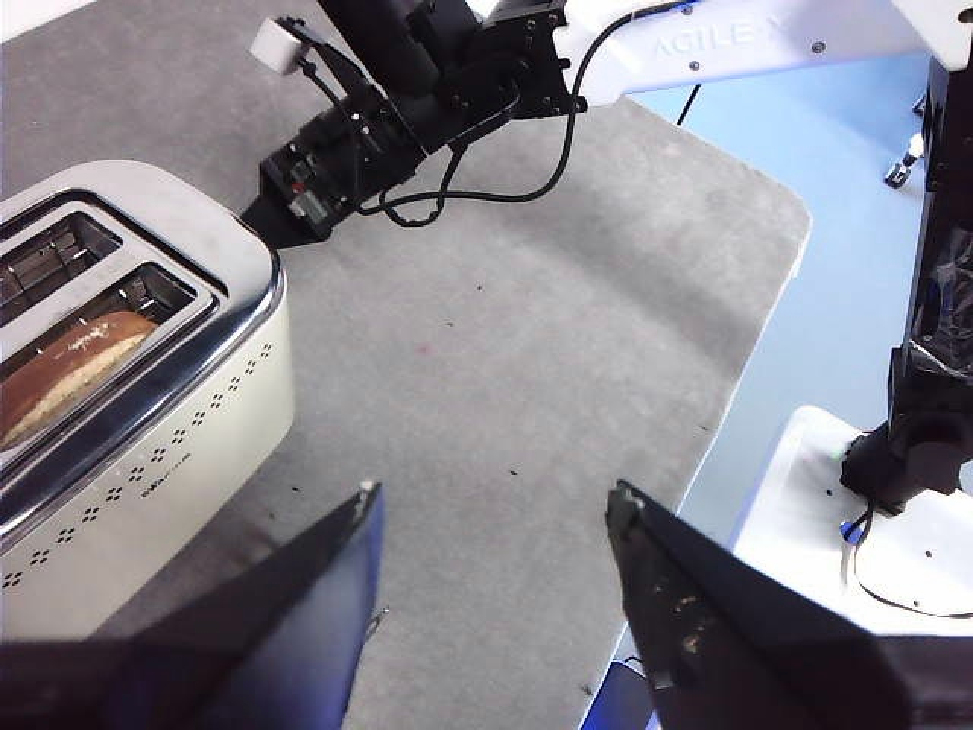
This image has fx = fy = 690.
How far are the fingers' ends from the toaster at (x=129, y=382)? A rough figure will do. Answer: The fingertips are 27 centimetres from the toaster at (x=129, y=382).
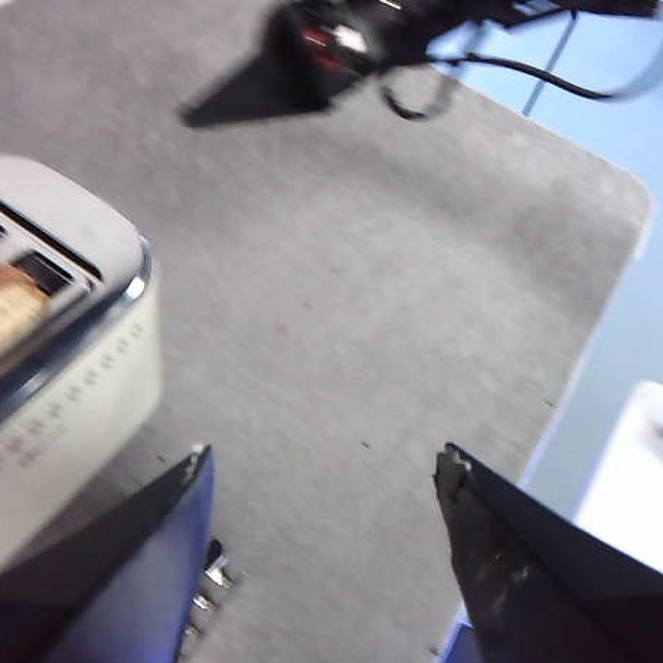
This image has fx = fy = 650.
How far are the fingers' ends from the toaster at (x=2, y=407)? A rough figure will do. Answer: The fingertips are 26 centimetres from the toaster at (x=2, y=407).
